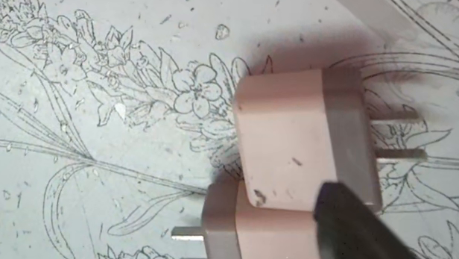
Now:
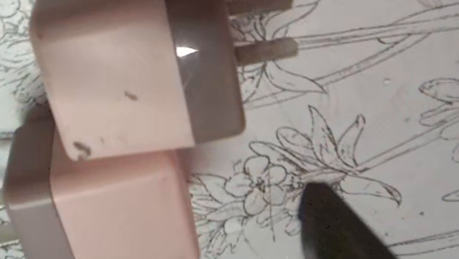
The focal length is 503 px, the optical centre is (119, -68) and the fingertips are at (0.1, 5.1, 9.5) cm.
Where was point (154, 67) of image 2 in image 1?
[314, 144]
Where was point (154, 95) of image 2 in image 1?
[313, 165]
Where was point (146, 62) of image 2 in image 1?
[309, 140]
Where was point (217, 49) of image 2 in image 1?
[361, 141]
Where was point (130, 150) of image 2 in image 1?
[294, 205]
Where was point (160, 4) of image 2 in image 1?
[321, 101]
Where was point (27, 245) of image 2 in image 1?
out of view
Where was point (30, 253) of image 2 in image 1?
out of view
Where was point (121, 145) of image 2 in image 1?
[287, 198]
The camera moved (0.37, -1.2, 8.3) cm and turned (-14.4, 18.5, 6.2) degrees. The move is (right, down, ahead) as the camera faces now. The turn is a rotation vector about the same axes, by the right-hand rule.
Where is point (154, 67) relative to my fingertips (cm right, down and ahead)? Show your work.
Same point in image 1: (314, 144)
Lens distortion: small, but non-square pixels can throw off triangulation
Estimated depth: about 11.4 cm
Right of the camera: about 0.8 cm
Down from the camera: about 2.9 cm
From the fingertips = (right, down, depth) - fingertips = (0.8, 2.9, 11.4) - (0.1, 5.1, 9.5) = (0.7, -2.2, 1.9) cm
Is that point where the fingertips would close? no
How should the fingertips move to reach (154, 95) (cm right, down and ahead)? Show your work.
Same point in image 1: (313, 165)
Lens distortion: small, but non-square pixels can throw off triangulation
Estimated depth: about 11.6 cm
Right of the camera: about 0.8 cm
Down from the camera: about 3.5 cm
From the fingertips = (right, down, depth) - fingertips = (0.8, 3.5, 11.6) - (0.1, 5.1, 9.5) = (0.7, -1.6, 2.1) cm
Is that point where the fingertips would close? no
